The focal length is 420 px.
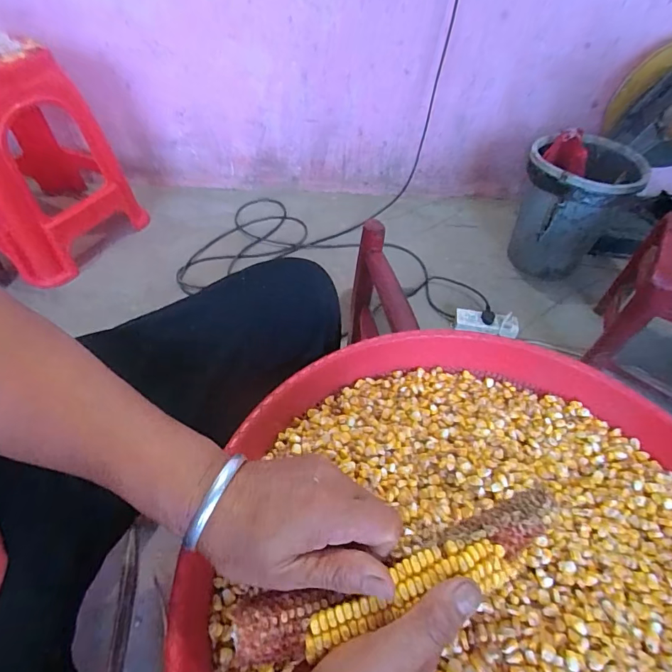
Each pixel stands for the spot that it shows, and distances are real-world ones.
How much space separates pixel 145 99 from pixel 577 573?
1.446 meters

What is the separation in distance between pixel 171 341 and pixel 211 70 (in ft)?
3.544

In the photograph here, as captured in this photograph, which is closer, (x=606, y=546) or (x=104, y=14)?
(x=606, y=546)

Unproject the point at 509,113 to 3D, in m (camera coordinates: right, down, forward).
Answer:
(0.538, -0.690, 1.316)

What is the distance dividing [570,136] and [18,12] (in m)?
1.405

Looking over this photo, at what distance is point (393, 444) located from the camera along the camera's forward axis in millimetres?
412

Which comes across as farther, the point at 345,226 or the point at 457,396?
the point at 345,226

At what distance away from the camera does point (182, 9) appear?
1.051m

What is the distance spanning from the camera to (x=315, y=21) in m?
1.098

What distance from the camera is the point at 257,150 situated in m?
1.348

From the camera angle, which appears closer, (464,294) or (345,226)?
(464,294)

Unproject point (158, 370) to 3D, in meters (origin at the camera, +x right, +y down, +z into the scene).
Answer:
(-0.167, 0.032, 0.399)

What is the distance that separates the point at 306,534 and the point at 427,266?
43.74 inches

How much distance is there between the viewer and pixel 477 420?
0.433 m

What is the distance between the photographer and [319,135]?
1.300 metres

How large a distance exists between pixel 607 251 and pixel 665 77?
1.513 feet

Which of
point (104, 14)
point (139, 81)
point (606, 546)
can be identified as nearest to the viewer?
point (606, 546)

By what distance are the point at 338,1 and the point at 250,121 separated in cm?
39.2

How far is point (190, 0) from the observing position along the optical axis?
3.405 ft

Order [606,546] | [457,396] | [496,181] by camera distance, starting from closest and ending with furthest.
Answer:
[606,546]
[457,396]
[496,181]

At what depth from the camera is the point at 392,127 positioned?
4.177ft

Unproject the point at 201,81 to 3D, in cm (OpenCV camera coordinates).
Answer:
(-37.8, -71.5, 119.3)

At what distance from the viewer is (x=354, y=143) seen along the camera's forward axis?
1313 mm
